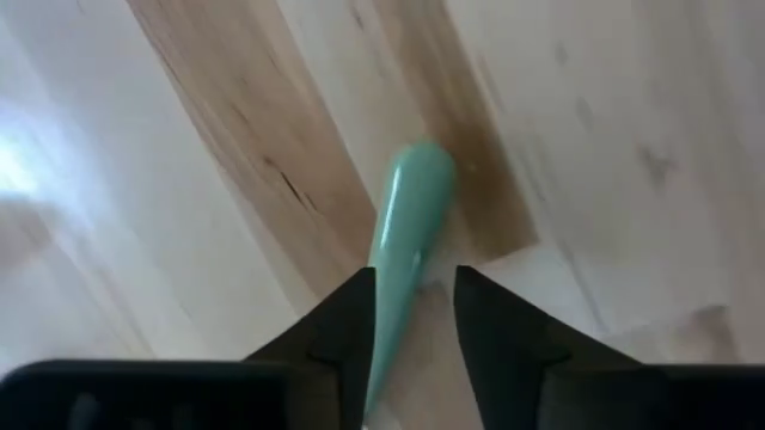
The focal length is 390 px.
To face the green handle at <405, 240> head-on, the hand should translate 0.004 m to the left and 0.010 m up.
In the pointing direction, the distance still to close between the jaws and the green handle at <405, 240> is 0.009 m.
